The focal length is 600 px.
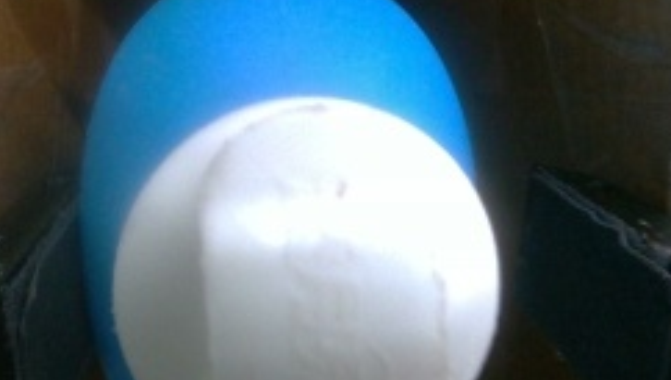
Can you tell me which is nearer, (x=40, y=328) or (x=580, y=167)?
(x=40, y=328)

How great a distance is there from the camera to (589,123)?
0.09 metres

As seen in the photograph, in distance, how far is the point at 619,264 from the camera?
77mm

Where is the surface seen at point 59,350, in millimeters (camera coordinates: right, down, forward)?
(-34, 20, 71)

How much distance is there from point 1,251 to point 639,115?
0.09 meters

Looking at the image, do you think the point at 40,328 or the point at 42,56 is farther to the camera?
the point at 42,56

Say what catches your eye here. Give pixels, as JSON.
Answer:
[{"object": "blue bottle", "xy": [281, 59]}, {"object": "white cap", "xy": [300, 284]}]

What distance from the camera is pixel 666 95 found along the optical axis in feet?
0.28

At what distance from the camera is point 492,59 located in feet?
0.44

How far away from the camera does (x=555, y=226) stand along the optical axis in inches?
3.47

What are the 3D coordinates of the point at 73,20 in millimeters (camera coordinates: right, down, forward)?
(-60, -39, 130)

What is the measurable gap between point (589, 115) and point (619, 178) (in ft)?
0.04

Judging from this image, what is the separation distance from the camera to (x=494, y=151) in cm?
13.6

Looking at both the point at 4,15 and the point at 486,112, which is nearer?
the point at 4,15

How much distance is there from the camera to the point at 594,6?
9.8cm

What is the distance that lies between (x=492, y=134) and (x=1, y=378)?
10.9cm

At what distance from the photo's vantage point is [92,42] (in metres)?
0.14
